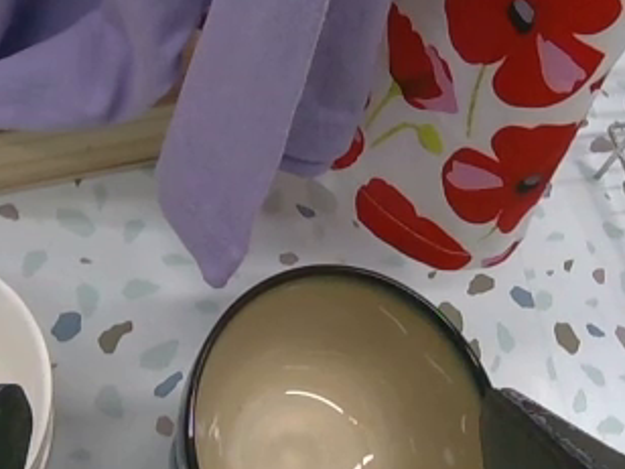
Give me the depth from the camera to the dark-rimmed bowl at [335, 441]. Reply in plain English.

Around 12.8 inches.

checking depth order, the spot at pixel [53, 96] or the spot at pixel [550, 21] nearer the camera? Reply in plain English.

the spot at pixel [550, 21]

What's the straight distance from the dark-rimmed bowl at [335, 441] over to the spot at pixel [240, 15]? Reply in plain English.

Approximately 7.4 inches.

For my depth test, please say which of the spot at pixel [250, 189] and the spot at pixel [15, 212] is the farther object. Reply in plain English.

I think the spot at pixel [15, 212].

